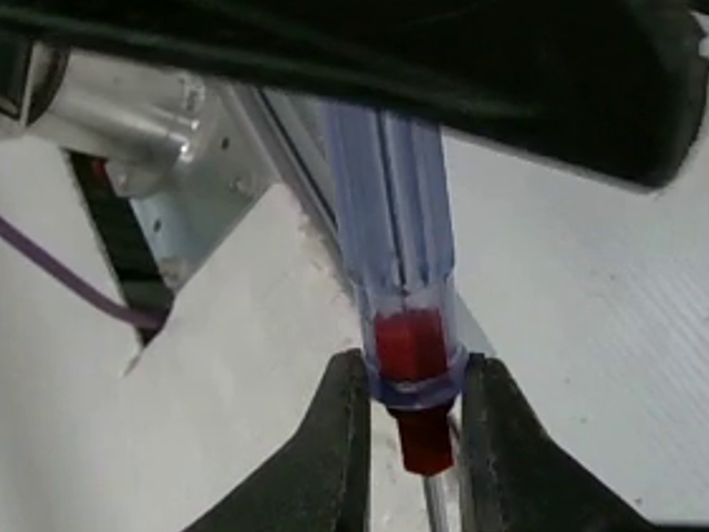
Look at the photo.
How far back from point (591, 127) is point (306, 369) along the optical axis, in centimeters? 35.6 centimeters.
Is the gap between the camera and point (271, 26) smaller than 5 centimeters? No.
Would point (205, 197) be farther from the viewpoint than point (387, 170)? Yes.
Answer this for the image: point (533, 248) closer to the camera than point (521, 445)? No.
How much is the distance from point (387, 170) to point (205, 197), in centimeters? 38.5 centimeters.
